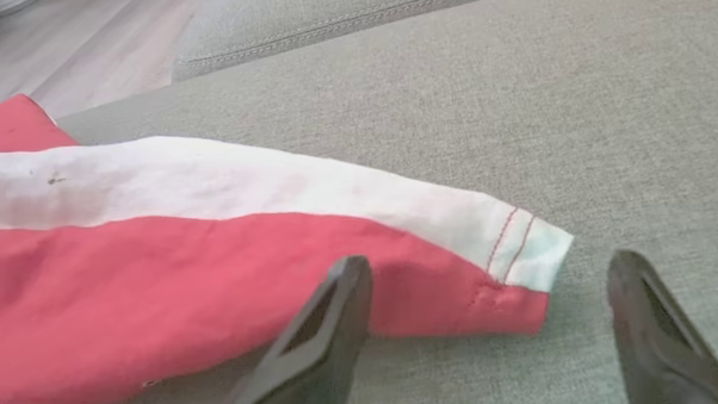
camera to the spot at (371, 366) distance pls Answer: 15.7 cm
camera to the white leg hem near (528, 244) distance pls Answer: 14.5 cm
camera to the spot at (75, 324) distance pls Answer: 17.8 cm
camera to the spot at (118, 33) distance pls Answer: 218.4 cm
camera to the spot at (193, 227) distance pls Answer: 18.1 cm
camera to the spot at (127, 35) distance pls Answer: 215.4 cm
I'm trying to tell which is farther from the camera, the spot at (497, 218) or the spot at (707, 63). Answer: the spot at (707, 63)
